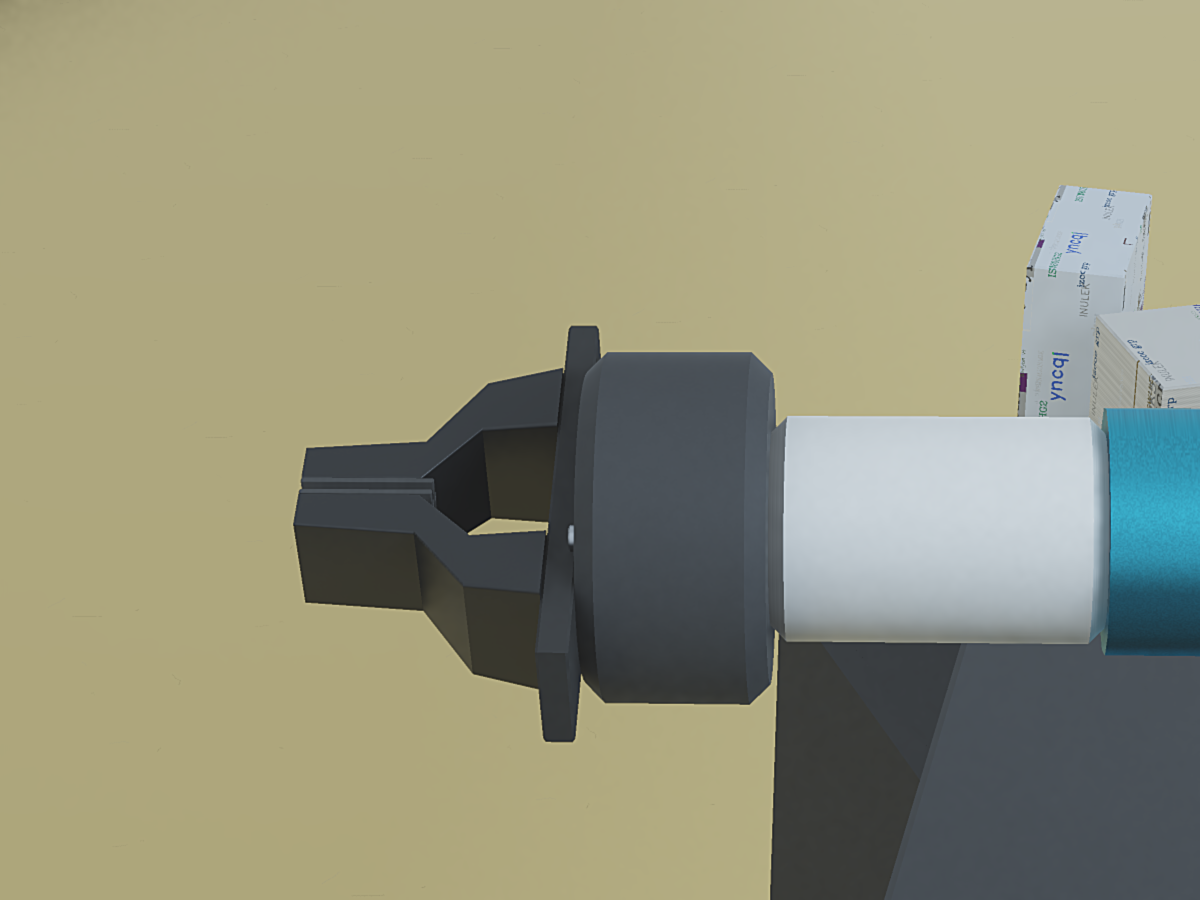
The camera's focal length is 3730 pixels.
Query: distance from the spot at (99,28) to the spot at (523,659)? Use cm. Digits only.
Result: 333
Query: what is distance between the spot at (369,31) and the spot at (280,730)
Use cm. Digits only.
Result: 143
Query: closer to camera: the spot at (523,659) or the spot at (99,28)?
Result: spot at (523,659)
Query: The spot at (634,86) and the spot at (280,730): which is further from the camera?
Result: spot at (634,86)
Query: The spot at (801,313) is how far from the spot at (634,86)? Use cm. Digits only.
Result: 57
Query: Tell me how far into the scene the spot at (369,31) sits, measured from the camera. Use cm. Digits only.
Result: 394
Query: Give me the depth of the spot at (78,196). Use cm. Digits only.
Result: 353
